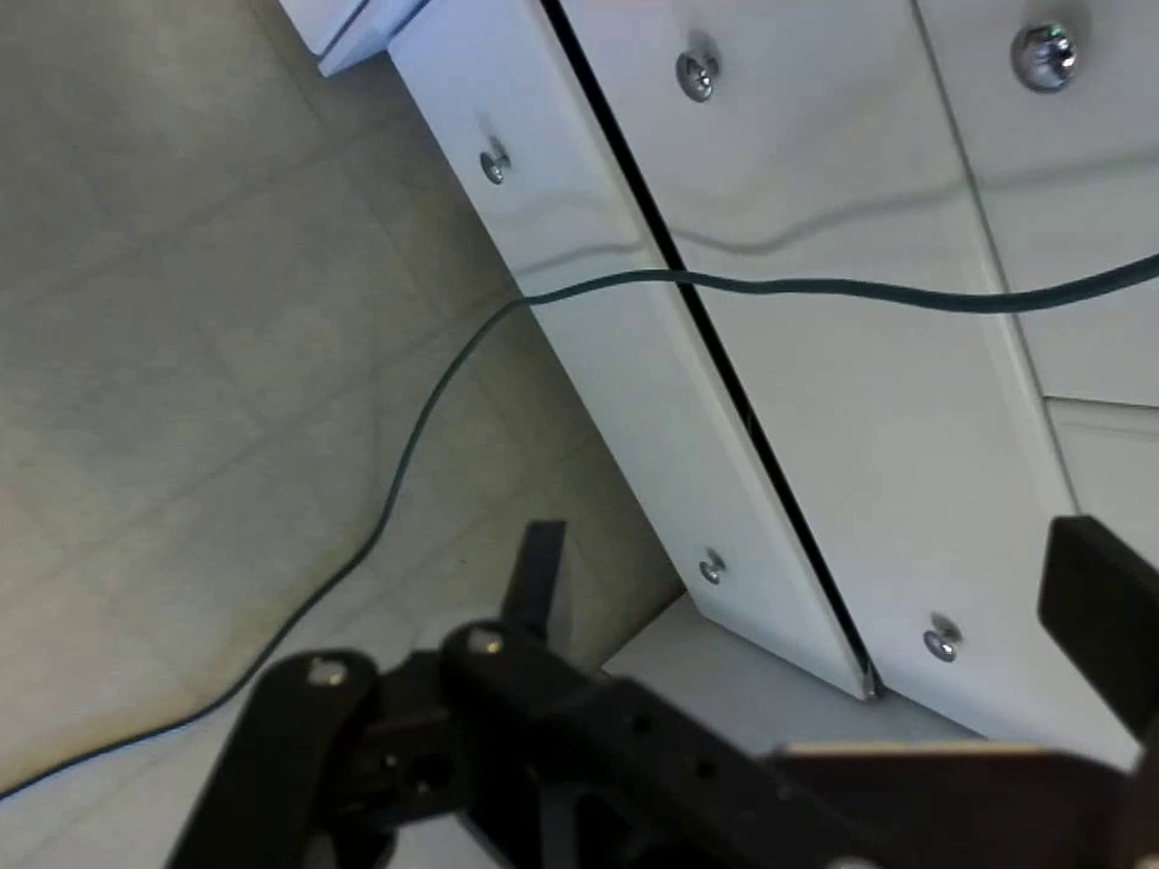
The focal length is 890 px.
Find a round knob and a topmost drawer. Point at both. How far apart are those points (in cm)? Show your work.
Round knob: at (1046, 40), depth: about 37.7 cm
Topmost drawer: at (1137, 158), depth: about 38.2 cm
Difference across the image: about 6.4 cm
Depth difference = 38.2 - 37.7 = 0.5 cm
Total distance = sqrt(difference across the image^2 + depth difference^2) = sqrt(6.4^2 + 0.5^2) = 6.4 cm
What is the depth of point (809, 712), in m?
0.958
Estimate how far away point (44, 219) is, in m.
0.853
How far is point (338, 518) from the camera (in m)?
1.030
